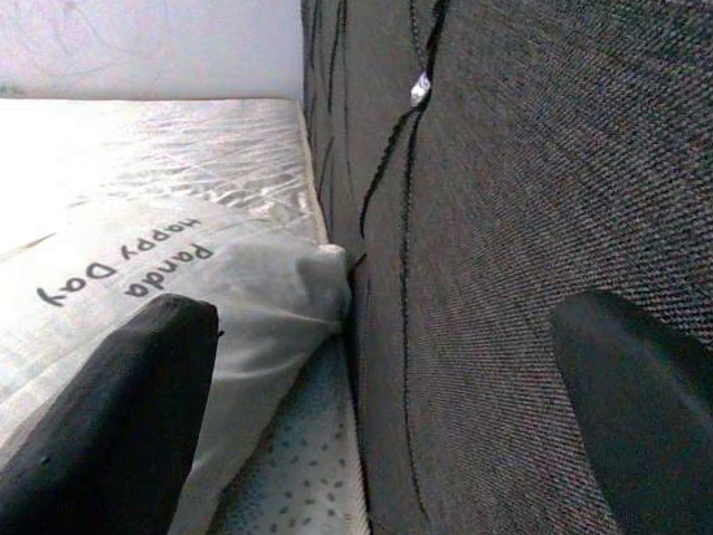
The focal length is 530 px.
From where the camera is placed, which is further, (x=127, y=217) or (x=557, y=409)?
(x=127, y=217)

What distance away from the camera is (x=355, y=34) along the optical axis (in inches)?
16.52

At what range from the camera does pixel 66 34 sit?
45.35 inches

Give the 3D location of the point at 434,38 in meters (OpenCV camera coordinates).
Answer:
(0.032, -0.095, 0.223)

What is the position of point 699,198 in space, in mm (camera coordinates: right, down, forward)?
(57, -12, 91)

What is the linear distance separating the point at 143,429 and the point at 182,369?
0.016m

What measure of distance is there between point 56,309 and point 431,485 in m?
0.268

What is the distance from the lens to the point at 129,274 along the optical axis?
1.275ft

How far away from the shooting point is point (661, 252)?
0.095 m

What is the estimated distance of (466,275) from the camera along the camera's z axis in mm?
188

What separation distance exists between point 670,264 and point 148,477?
0.091 meters

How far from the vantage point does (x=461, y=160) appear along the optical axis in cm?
19.2

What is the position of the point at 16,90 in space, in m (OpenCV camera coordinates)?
(-0.775, -0.403, 1.203)

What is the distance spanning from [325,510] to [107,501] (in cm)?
36.1

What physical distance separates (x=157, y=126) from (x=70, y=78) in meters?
0.304

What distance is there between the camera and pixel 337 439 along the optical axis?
0.442 metres

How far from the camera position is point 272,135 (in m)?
1.058

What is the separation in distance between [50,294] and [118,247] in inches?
2.70

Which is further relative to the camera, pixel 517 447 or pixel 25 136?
pixel 25 136

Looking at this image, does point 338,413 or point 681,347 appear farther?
point 338,413

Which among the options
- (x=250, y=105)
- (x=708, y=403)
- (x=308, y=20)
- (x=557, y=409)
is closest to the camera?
(x=708, y=403)

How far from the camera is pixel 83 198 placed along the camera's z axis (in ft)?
2.725

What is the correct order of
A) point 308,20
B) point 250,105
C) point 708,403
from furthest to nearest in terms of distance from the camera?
point 250,105 > point 308,20 > point 708,403
